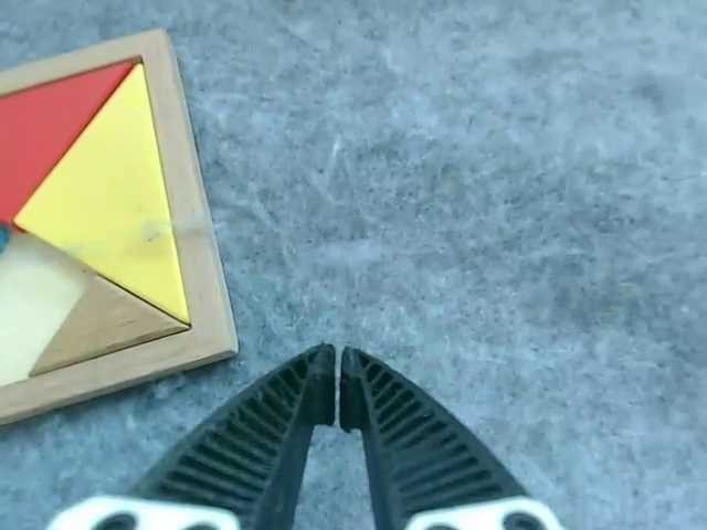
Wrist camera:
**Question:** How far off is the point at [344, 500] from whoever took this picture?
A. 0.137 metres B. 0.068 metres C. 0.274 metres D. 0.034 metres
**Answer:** A. 0.137 metres

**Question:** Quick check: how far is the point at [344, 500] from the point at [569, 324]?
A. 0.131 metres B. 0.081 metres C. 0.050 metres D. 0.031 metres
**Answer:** B. 0.081 metres

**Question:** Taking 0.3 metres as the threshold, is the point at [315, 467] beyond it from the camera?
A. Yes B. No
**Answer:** B. No

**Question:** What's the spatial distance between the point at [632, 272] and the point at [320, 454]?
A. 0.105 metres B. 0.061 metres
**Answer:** A. 0.105 metres

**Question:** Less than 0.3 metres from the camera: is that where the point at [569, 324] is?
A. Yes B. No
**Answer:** A. Yes

